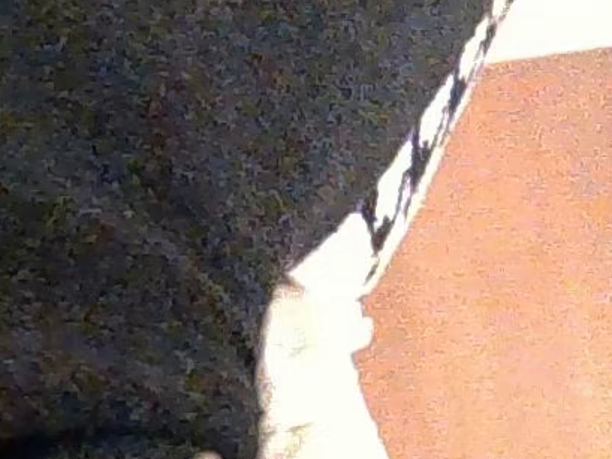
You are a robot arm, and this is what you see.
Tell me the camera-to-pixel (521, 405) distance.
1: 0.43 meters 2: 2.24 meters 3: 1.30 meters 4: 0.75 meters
3
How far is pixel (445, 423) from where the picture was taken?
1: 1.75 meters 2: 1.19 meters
2
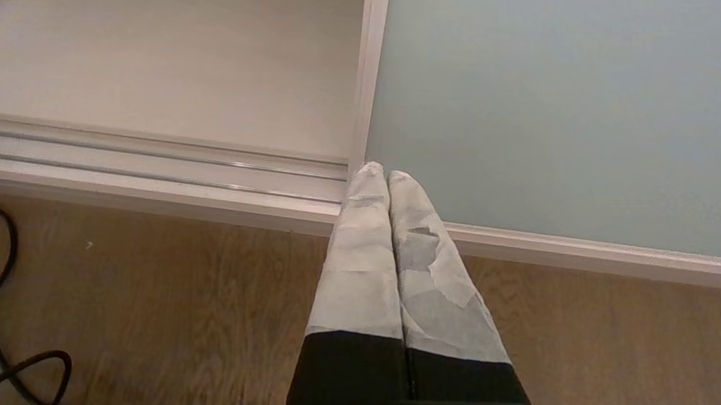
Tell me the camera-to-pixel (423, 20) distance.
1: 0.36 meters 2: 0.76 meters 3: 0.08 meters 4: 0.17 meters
1
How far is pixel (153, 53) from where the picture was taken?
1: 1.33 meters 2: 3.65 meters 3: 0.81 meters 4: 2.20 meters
3
